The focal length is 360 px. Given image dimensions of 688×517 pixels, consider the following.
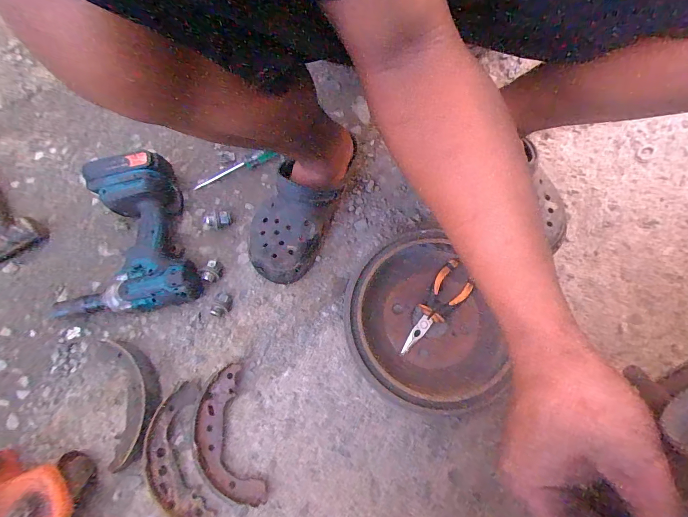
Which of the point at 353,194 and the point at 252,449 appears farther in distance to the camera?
the point at 353,194

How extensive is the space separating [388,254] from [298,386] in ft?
0.734

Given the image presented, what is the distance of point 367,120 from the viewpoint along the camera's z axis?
2.081ft

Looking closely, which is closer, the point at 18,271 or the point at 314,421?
the point at 314,421

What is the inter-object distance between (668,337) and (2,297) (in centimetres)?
99.3

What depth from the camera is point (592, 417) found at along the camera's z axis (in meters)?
0.173

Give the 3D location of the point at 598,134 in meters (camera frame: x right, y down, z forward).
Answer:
(0.425, -0.207, 0.594)

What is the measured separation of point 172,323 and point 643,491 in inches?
21.59

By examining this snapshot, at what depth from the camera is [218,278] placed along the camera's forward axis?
21.57 inches

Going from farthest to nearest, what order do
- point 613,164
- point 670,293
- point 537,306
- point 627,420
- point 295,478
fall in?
point 613,164 > point 670,293 > point 295,478 > point 537,306 > point 627,420

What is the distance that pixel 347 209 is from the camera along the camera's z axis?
1.920 ft

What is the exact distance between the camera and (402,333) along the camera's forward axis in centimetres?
50.3

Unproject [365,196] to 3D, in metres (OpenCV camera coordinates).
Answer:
(0.035, -0.103, 0.592)

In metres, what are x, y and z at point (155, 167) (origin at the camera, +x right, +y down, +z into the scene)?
(-0.292, -0.141, 0.553)

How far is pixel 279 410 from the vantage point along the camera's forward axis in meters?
0.491

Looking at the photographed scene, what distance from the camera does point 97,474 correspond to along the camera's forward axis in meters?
0.456

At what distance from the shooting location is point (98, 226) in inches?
22.72

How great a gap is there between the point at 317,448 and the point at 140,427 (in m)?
0.232

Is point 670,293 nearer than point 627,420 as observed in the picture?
No

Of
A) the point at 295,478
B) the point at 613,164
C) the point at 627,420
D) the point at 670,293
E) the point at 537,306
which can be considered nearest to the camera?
the point at 627,420

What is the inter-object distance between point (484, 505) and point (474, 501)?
0.044 feet

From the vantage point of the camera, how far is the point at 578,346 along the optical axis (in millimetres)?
191

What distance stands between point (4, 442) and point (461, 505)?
2.003ft
